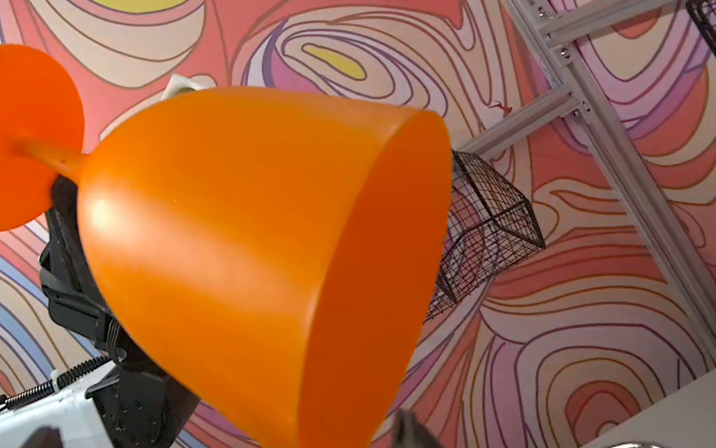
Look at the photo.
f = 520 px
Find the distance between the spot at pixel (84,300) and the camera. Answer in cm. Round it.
Approximately 28 cm.
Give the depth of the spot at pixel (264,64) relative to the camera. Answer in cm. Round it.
Approximately 75 cm.
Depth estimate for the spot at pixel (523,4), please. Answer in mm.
Approximately 794 mm.
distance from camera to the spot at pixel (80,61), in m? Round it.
Approximately 0.70 m.
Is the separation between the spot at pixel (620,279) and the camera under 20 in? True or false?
False.
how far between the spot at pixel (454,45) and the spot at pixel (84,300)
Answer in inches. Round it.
Approximately 26 in.
